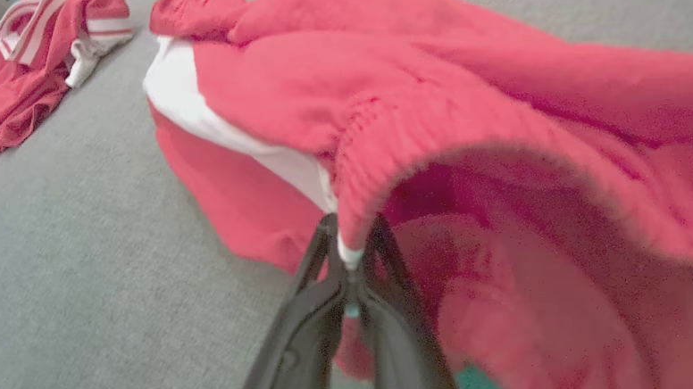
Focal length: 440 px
### Range to the surface at [601, 351]?
[A] 0.050 m
[B] 0.025 m
[C] 0.102 m
[D] 0.012 m
C

### Range to the surface at [217, 304]?
[A] 0.101 m
[B] 0.178 m
[C] 0.057 m
[D] 0.313 m
B

### Range to the surface at [529, 21]?
[A] 0.088 m
[B] 0.184 m
[C] 0.388 m
B

### Range to the surface at [104, 198]?
[A] 0.251 m
[B] 0.482 m
A

### Range to the surface at [178, 247]?
[A] 0.119 m
[B] 0.204 m
B

### Range to the surface at [93, 71]?
[A] 0.367 m
[B] 0.585 m
[C] 1.490 m
[D] 0.934 m
A

### Kindly provide the distance between the surface at [217, 304] and the surface at [529, 21].
[A] 0.089 m
[B] 0.175 m
B

### Is distance camera to the surface at [133, 242] smaller than 0.3 m?
[A] No
[B] Yes
B

